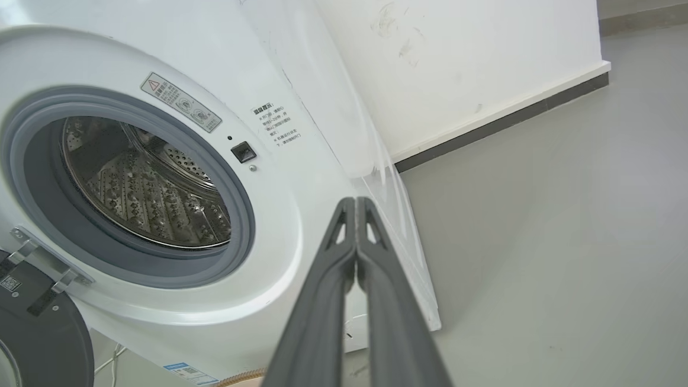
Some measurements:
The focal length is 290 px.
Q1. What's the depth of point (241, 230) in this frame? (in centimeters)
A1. roughly 42.2 cm

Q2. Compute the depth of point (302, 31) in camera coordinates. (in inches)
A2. roughly 17.2 in

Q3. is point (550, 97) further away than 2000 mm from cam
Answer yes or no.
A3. no

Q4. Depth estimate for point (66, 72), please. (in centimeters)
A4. roughly 30.0 cm

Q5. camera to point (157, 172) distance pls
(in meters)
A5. roughly 0.769 m

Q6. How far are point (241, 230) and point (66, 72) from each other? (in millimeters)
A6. roughly 263 mm

